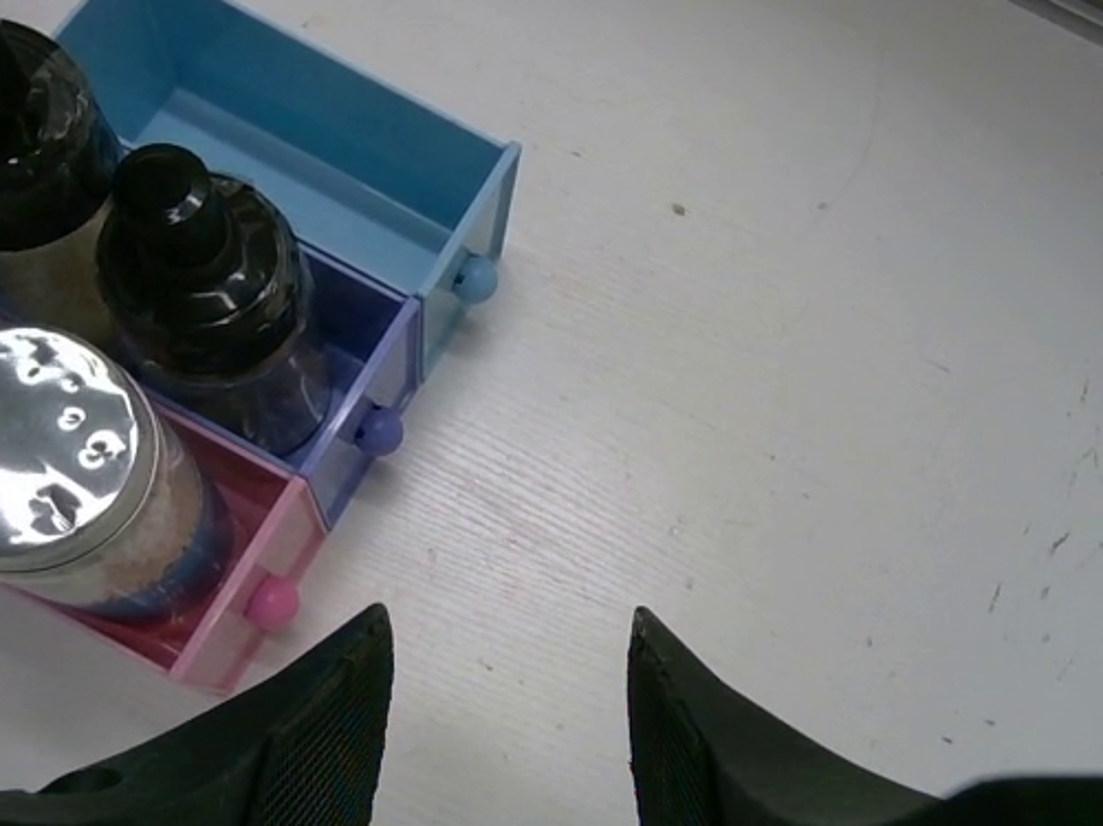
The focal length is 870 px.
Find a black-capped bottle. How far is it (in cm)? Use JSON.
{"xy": [203, 274], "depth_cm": 24.3}
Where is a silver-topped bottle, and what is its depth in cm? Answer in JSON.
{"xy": [23, 457], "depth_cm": 19.1}
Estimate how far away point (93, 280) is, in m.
0.277
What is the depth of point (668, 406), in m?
0.384
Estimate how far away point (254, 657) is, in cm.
33.6
